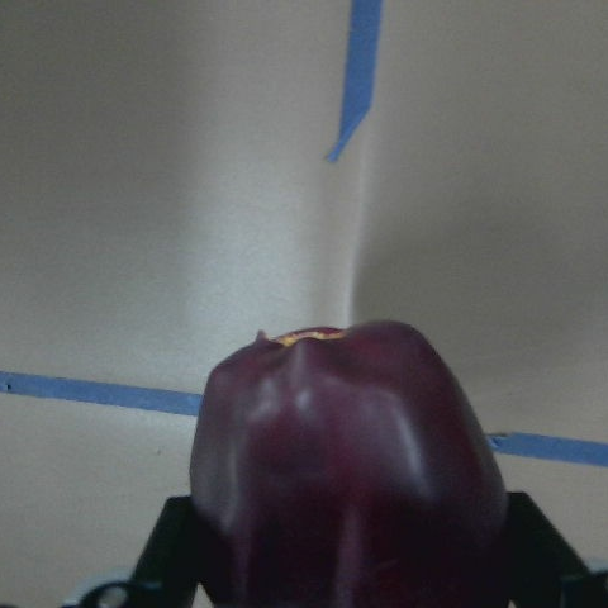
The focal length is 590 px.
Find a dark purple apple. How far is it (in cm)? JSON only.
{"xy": [347, 488], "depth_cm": 14.2}
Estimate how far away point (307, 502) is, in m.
0.144
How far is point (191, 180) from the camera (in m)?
0.212
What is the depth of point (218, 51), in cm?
19.8
